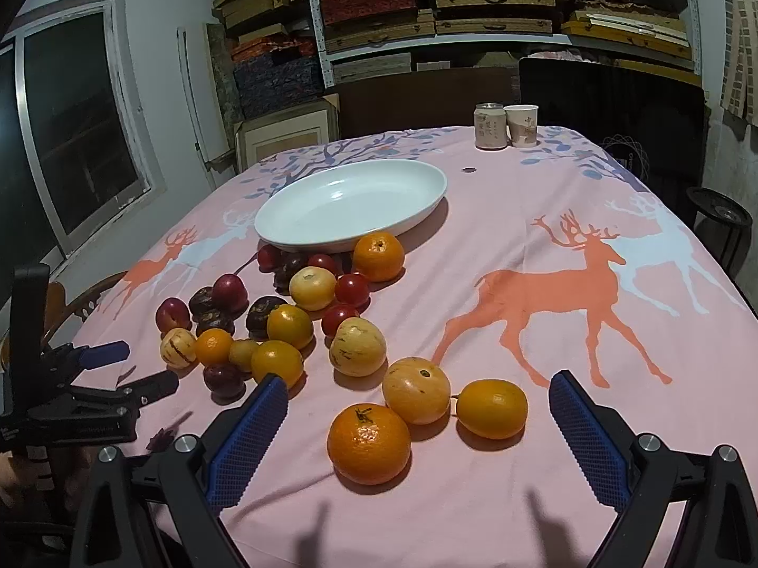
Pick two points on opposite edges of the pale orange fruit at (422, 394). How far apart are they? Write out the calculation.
Real size ≈ 4.3 cm
Edges: (390, 365), (444, 414)
Size in pixels = √((444 - 390)² + (414 - 365)²) = 73 px
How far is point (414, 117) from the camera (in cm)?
138.6
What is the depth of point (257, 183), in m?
0.631
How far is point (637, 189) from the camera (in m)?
0.390
